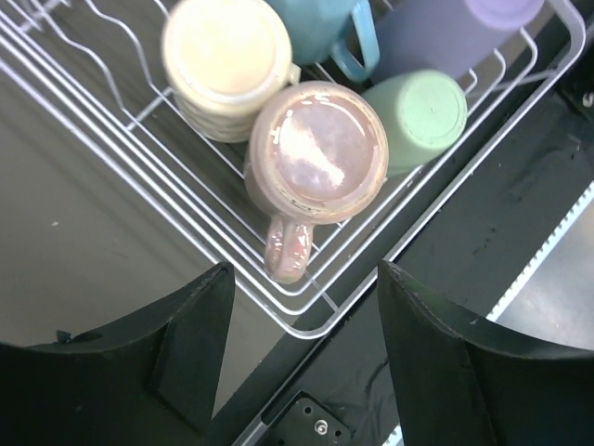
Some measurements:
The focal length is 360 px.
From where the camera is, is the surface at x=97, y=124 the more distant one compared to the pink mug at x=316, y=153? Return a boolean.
true

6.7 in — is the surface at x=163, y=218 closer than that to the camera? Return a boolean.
false

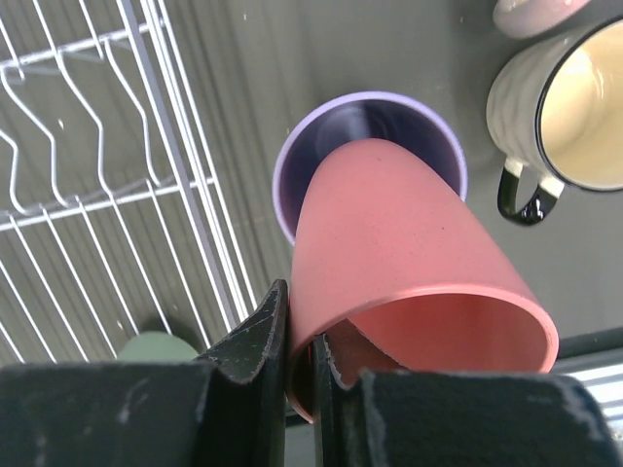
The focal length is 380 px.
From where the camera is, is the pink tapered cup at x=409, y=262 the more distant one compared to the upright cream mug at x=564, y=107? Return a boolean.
false

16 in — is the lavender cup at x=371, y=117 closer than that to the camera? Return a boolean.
true

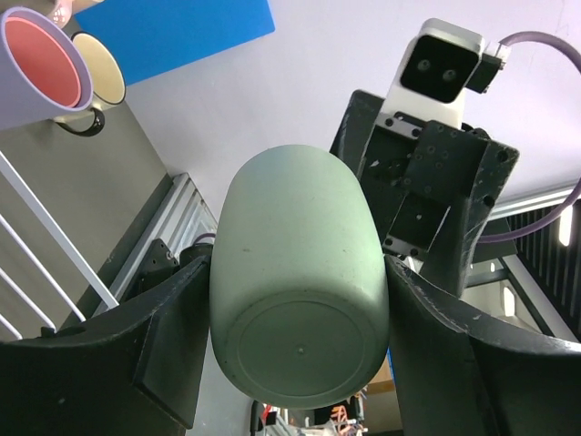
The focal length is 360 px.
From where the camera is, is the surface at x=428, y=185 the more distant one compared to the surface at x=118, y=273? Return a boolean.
false

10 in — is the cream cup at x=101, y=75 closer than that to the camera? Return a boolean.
false

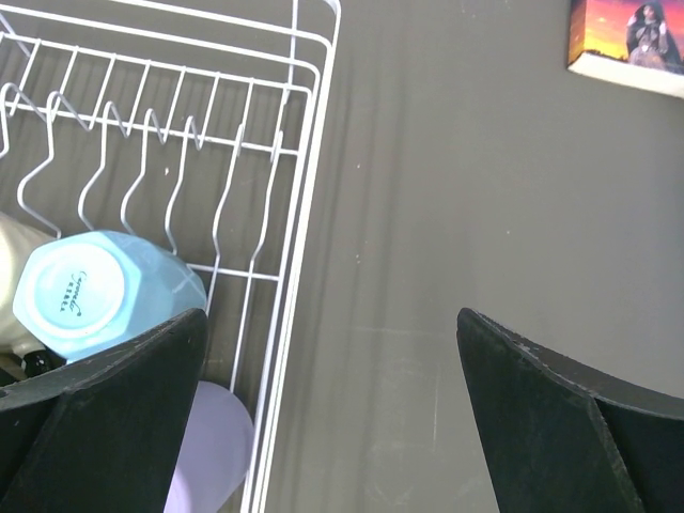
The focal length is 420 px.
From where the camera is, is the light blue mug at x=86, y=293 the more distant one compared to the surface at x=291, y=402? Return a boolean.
false

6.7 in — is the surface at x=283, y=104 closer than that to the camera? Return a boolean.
false

